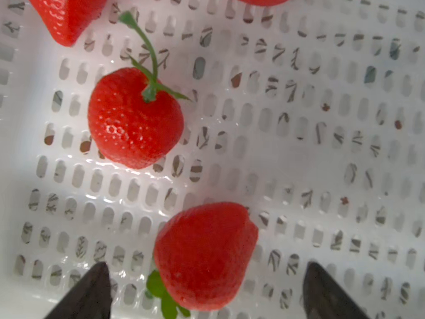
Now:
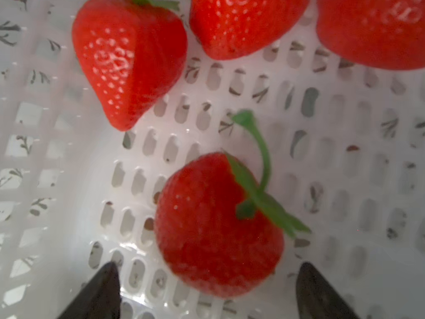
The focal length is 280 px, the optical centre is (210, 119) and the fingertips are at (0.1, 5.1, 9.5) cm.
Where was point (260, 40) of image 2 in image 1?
out of view
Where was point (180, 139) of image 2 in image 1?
[107, 68]
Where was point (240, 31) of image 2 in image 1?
out of view
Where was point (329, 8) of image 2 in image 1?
out of view
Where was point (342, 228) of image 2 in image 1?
[229, 124]
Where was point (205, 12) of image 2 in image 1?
out of view
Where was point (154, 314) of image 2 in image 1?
[95, 203]
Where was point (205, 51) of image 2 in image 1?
out of view
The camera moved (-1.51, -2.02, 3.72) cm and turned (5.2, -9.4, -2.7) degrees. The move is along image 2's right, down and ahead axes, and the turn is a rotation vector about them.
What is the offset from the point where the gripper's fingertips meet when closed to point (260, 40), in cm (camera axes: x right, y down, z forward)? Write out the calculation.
Same point in image 1: out of view, so can't triangulate
Estimated depth ~ 10.2 cm
Right of the camera ~ 1.8 cm
Down from the camera ~ -2.7 cm
Offset = (right, down, depth) - fingertips = (1.8, -2.7, 10.2) - (0.1, 5.1, 9.5) = (1.7, -7.8, 0.7) cm
Between the fingers? no
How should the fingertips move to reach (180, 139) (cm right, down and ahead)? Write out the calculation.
Same point in image 1: (107, 68)
Lens distortion: small, but non-square pixels can throw off triangulation
Estimated depth ~ 11.6 cm
Right of the camera = (x - centre x) * depth / focal length = (180 - 210) * 11.6 / 280 = -1.2 cm
Down from the camera = (y - centre y) * depth / focal length = (139 - 119) * 11.6 / 280 = 0.8 cm
Offset = (right, down, depth) - fingertips = (-1.2, 0.8, 11.6) - (0.1, 5.1, 9.5) = (-1.3, -4.3, 2.1) cm
Between the fingers? no
